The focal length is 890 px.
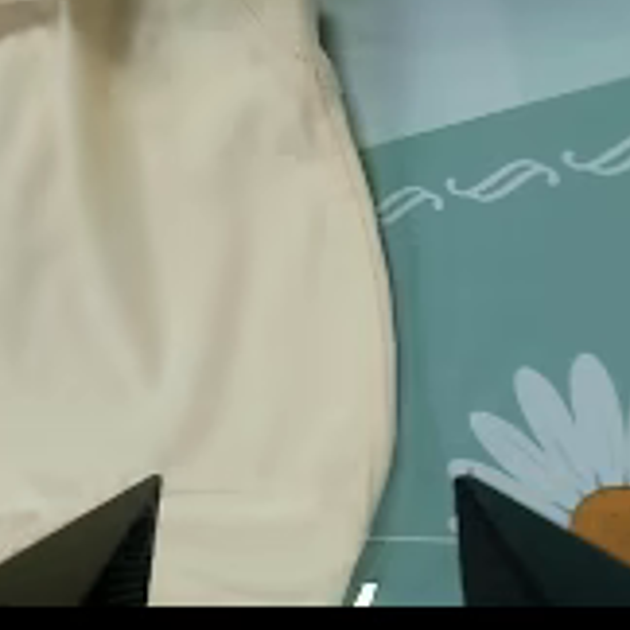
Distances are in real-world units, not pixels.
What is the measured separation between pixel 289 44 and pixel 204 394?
13.3 centimetres

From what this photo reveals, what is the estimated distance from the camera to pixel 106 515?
0.17 meters

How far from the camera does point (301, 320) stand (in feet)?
1.01

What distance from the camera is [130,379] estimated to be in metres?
0.35

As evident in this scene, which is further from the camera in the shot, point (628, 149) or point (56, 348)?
point (56, 348)

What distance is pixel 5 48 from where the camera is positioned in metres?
0.34

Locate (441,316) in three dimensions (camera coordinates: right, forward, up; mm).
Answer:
(40, 285, -1)

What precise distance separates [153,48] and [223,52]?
0.03m

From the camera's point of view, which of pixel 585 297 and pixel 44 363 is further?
pixel 44 363

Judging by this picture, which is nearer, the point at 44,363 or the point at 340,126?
the point at 340,126

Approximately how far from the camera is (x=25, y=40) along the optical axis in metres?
0.34

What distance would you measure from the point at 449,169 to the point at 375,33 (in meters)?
0.05

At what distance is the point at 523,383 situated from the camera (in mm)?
279

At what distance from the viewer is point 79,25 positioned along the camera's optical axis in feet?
1.05

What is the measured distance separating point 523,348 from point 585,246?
37 mm

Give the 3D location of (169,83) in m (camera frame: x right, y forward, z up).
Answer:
(-0.050, 0.309, 0.080)

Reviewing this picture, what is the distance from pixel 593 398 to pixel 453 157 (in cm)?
8.4

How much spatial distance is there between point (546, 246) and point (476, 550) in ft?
0.37

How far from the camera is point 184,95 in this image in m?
0.31

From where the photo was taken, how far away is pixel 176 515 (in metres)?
0.37

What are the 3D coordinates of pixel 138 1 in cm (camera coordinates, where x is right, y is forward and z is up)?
(-6.0, 30.3, 10.6)
